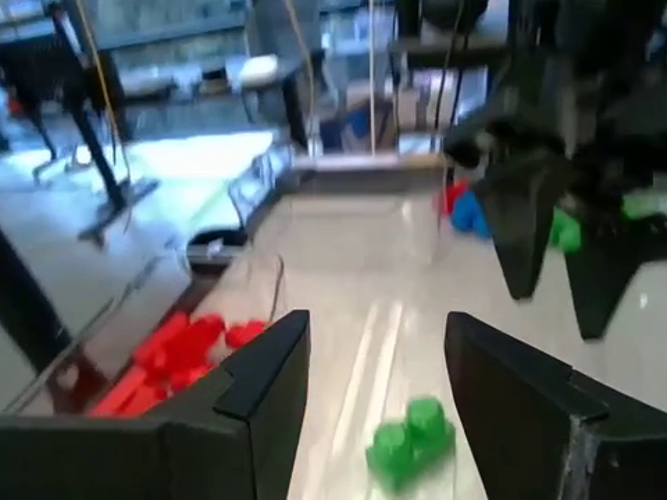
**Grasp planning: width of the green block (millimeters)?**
I'd put it at 45 mm.

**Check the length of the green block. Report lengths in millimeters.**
Maybe 66 mm.

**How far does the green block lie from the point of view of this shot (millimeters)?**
The depth is 316 mm.

